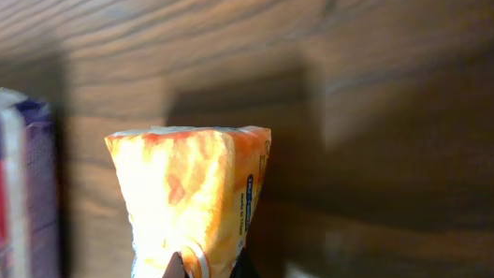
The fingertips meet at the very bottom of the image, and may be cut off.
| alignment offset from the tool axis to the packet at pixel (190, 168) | 3 millimeters to the left, 40 millimeters up. |
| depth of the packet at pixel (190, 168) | 73 millimeters. |
